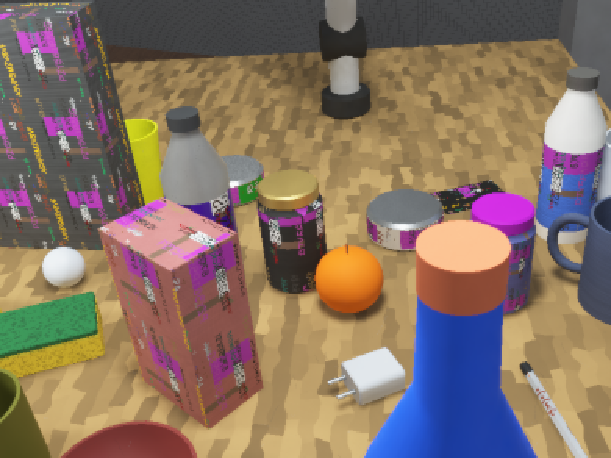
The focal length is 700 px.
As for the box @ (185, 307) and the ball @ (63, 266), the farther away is the ball.
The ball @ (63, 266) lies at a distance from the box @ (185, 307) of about 283 mm.
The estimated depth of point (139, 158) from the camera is 848 mm.
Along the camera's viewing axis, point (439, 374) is 235 mm out.
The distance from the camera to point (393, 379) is 566 mm.
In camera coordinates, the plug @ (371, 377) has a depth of 565 mm.
